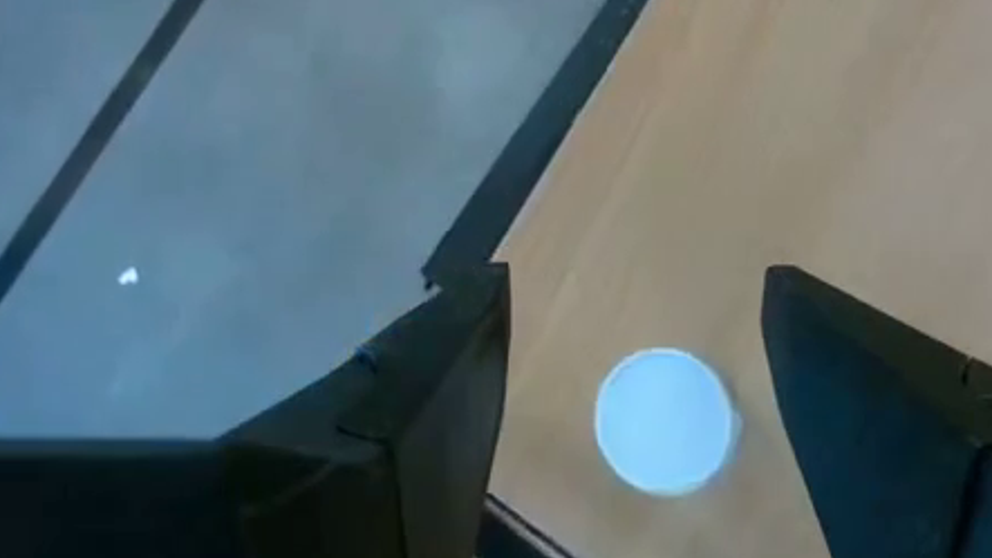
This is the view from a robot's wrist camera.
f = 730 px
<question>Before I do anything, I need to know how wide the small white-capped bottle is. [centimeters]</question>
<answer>I'd say 2.6 cm.</answer>
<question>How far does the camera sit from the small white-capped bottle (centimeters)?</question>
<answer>That's 13.5 cm.</answer>
